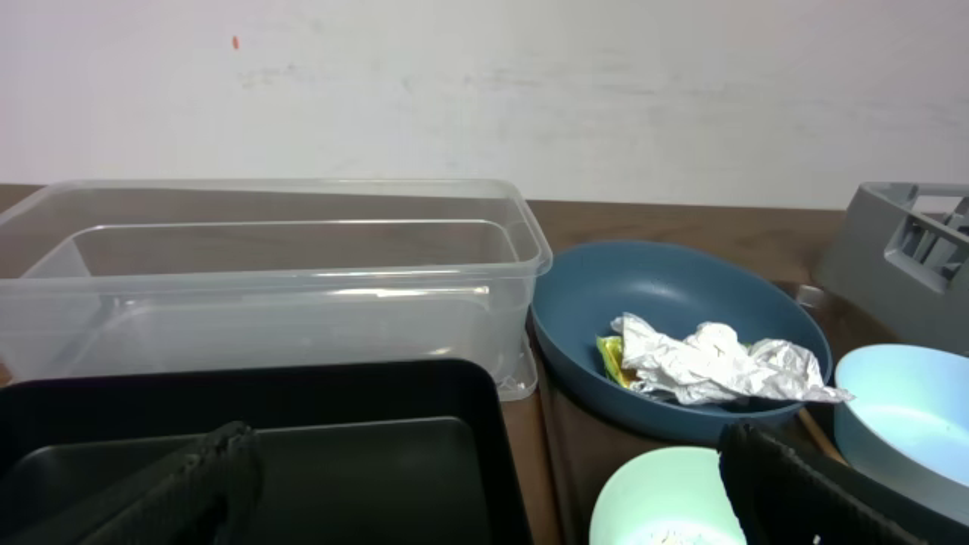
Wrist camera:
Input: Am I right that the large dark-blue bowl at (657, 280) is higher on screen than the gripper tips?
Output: Yes
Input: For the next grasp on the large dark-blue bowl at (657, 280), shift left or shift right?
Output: Right
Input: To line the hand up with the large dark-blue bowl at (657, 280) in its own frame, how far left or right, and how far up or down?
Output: Right 146 millimeters, then down 120 millimeters
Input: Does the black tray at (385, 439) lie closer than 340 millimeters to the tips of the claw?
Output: Yes
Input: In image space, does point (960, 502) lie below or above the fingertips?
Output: Below
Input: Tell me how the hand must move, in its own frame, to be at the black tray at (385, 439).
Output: Left 61 millimeters, then down 145 millimeters, then forward 148 millimeters
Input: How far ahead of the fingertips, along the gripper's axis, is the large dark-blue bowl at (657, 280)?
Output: 308 millimeters
